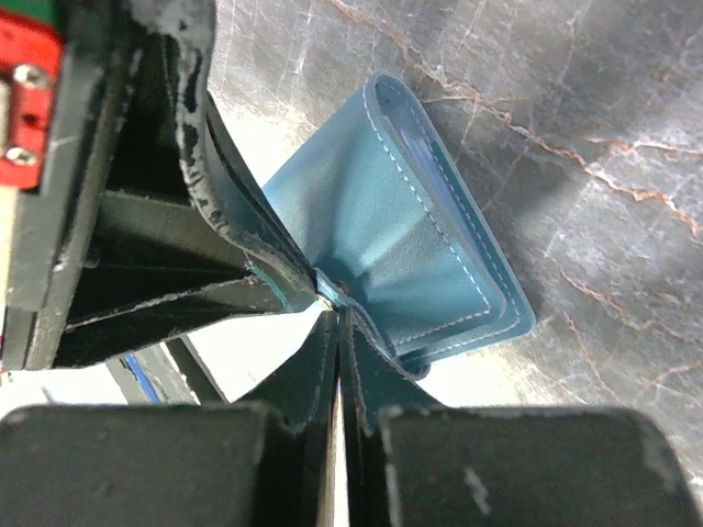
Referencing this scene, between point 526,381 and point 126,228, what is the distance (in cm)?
11.3

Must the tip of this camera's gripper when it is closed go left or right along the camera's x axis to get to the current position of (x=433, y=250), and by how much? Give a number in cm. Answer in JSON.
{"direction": "right", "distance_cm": 2.5}

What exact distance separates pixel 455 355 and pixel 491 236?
37mm

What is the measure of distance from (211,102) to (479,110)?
0.217 feet

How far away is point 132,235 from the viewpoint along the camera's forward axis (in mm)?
102

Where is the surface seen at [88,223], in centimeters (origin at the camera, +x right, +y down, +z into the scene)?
(-3.9, -0.6, 7.0)

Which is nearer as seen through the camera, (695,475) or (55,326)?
(55,326)

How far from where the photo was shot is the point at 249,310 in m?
0.147

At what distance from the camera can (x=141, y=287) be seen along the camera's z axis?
11.1 centimetres

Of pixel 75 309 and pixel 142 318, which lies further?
pixel 142 318

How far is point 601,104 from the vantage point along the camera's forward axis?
4.07 inches

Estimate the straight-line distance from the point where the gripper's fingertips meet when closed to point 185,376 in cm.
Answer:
18.8

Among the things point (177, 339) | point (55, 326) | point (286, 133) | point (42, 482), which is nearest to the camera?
point (42, 482)

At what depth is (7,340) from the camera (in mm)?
94

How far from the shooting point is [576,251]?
117 millimetres

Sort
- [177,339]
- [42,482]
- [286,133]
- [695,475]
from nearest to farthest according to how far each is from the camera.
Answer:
[42,482] → [695,475] → [286,133] → [177,339]

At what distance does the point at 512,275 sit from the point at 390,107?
5.4 cm

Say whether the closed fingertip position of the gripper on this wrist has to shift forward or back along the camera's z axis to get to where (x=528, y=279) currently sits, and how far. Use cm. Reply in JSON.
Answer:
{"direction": "back", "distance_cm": 2.2}

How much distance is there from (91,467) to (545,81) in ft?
0.374

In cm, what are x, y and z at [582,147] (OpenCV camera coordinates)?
(5.3, -2.6, 10.9)

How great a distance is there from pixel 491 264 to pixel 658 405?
0.172 feet

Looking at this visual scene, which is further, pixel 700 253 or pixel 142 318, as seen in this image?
pixel 142 318

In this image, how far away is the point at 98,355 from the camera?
11.6cm

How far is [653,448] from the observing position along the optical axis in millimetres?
32

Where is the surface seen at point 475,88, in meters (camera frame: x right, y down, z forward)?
(0.031, -0.044, 0.120)

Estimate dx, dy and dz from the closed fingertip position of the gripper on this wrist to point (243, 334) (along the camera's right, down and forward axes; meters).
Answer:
(-0.050, 0.018, 0.086)

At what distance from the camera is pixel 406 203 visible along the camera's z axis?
4.88 inches
